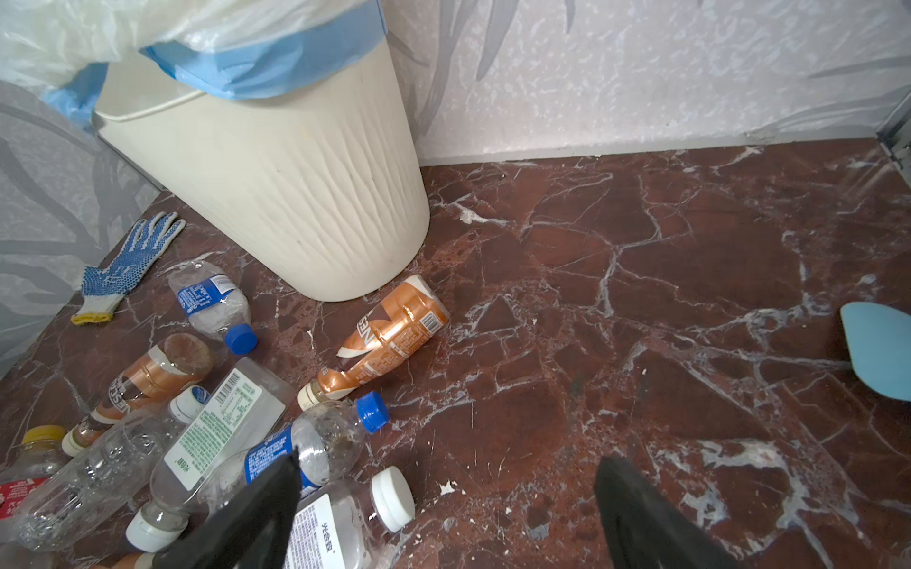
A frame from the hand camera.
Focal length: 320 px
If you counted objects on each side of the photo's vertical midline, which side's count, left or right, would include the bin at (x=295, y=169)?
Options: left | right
left
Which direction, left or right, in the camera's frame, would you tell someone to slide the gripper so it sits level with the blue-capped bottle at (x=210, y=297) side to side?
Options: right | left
left
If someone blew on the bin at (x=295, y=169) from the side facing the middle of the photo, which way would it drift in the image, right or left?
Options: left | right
left
